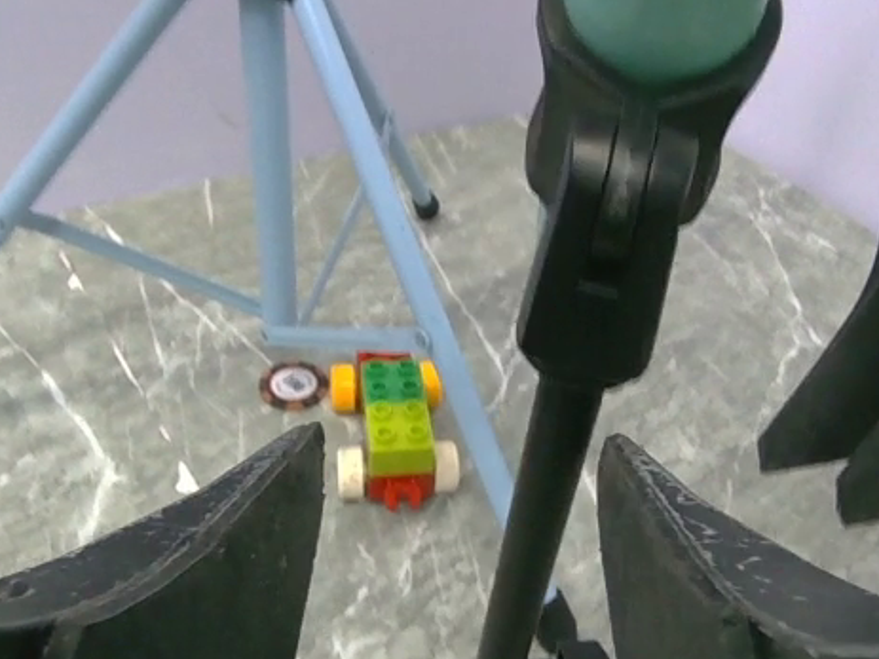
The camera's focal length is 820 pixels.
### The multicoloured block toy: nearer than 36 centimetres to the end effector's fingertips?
Yes

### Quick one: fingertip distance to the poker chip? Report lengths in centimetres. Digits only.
35.5

